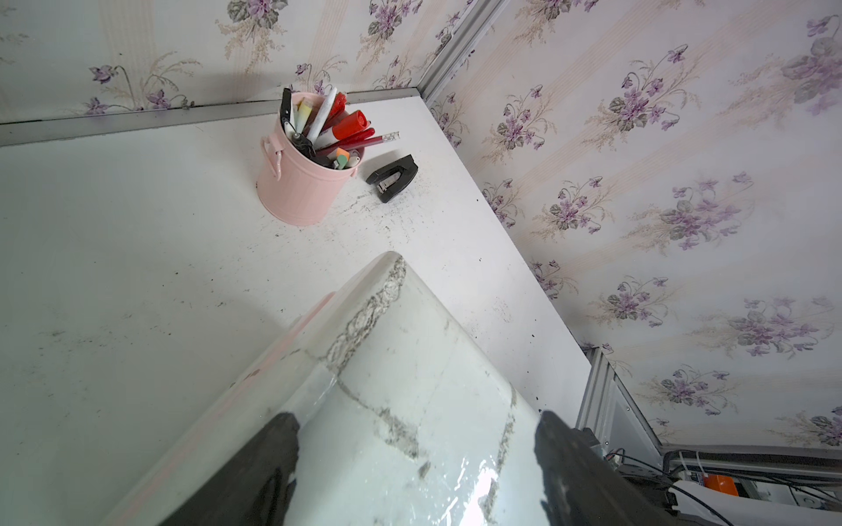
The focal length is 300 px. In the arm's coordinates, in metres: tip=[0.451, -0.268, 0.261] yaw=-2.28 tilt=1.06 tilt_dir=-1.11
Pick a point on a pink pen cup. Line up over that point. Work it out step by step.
Pink pen cup: at (299, 187)
Spot straight below the gripper: (353, 424)
Offset right in the picture ~ -0.020 m
Offset up in the picture ~ 0.211 m
Picture right, in the arm's axes = (cos(yaw), sin(yaw)) = (cos(-2.28), sin(-2.28)) = (-0.651, -0.759)
Picture up, in the arm's axes = (-sin(yaw), cos(yaw)) = (0.759, -0.651)
Move = offset right * picture right + offset up * picture up = -0.020 * (-0.651, -0.759) + 0.211 * (0.759, -0.651) = (0.173, -0.122) m
New position = tip + move = (0.451, -0.268) + (0.173, -0.122) = (0.624, -0.390) m
Distance to move = sqrt(0.173**2 + (-0.122)**2) = 0.212 m
Lined up before moving (within 0.02 m)? 0.212 >= 0.02, so no
